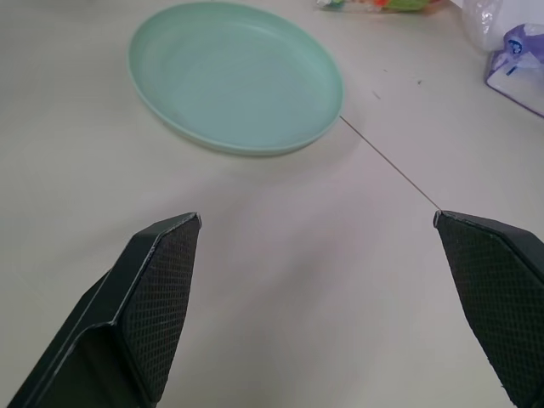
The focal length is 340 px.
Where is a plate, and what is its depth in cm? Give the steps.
Location: (206, 88)
Opposite edges: (129, 46), (340, 110)
Span in pixels = √((340 − 129)² + (110 − 46)²) = 220 px
Real span ≈ 19.7 cm
Distance from the camera = focal length × real span ÷ span in pixels = 340 × 19.7 ÷ 220 = 30.4 cm
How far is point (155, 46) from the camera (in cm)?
31.3
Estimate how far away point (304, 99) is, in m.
0.34
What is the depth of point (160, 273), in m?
0.07
